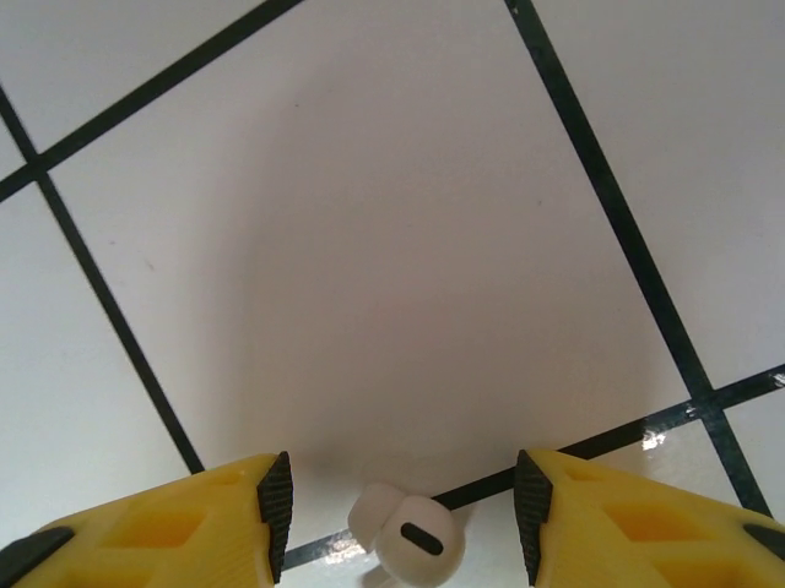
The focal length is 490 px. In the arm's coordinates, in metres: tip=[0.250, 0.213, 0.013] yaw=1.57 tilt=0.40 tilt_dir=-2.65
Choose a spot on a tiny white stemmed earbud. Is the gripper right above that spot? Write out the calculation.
Tiny white stemmed earbud: pixel (409, 539)
Where the gripper would land: (407, 466)
Offset right in the image ≈ 0.000 m
Offset up in the image ≈ -0.013 m
Image right, in the arm's axes = (cos(yaw), sin(yaw)) = (cos(1.57), sin(1.57)) = (0.001, 1.000)
Image up, in the arm's axes = (-sin(yaw), cos(yaw)) = (-1.000, 0.001)
Move = offset right × image right + offset up × image up = 0.000 × (0.001, 1.000) + (-0.013) × (-1.000, 0.001) = (0.013, 0.000) m
New position = tip + move = (0.250, 0.213) + (0.013, 0.000) = (0.263, 0.213) m
Distance to move = √(0.013² + 0.000²) = 0.013 m
Lined up (within 0.02 m)? 0.013 < 0.02, so yes
